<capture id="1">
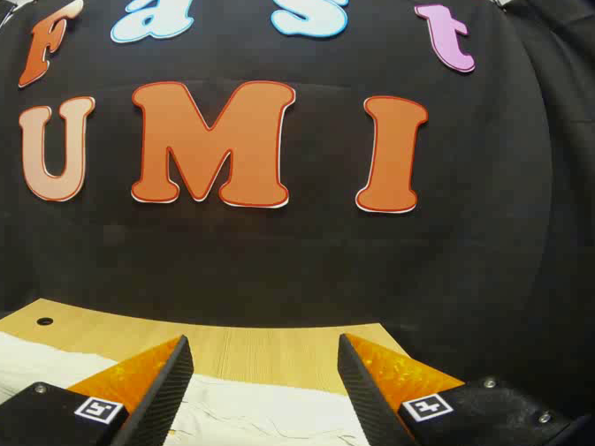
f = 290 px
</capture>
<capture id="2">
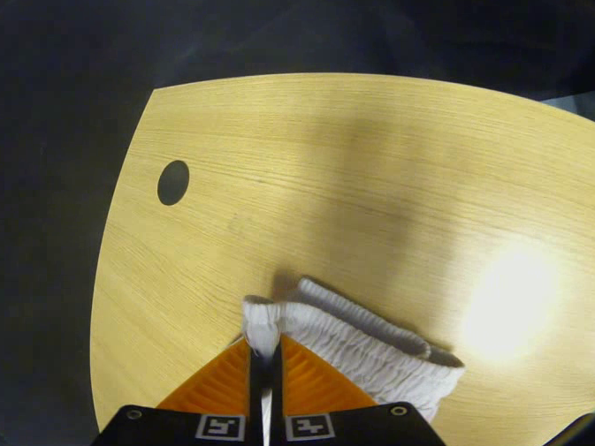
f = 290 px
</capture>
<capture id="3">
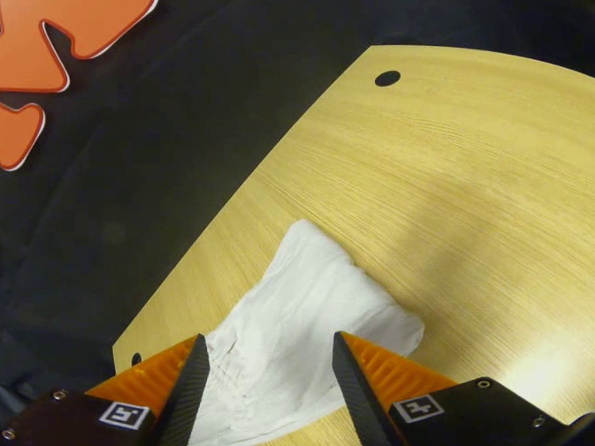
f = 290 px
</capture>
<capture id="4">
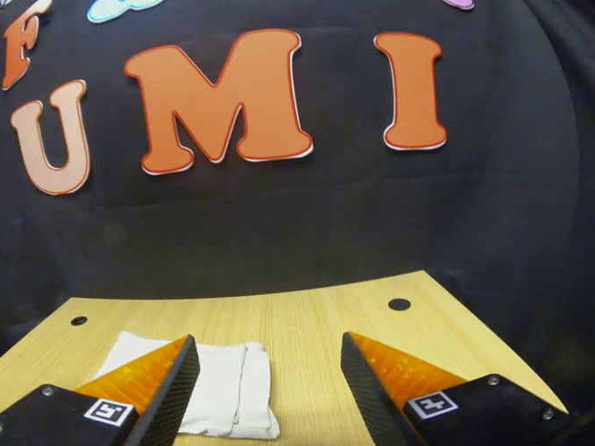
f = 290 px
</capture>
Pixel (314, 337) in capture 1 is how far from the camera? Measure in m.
0.707 m.
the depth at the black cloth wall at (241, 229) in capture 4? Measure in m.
0.606 m.
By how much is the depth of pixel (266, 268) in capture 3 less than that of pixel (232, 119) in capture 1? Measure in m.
0.139 m.
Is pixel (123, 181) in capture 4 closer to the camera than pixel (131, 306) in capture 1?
Yep.
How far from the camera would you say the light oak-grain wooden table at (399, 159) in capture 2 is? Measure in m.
0.201 m.
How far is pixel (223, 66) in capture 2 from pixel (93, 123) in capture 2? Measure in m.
0.238 m.
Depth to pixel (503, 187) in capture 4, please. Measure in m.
0.616 m.
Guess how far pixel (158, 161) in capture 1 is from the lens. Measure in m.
0.541 m.
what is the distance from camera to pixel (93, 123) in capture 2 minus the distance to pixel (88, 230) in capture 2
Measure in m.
-0.044 m.
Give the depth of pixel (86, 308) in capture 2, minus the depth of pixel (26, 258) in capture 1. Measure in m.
-0.141 m.
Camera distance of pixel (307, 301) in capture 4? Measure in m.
0.657 m.
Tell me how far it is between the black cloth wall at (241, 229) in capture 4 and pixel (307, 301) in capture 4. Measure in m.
0.252 m.
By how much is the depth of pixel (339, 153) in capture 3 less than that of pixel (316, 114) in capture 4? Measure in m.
0.072 m.
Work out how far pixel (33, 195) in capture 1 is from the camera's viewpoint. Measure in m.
0.482 m.
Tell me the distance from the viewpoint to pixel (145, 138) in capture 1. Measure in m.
0.521 m.
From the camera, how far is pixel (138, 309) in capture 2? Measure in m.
0.299 m.
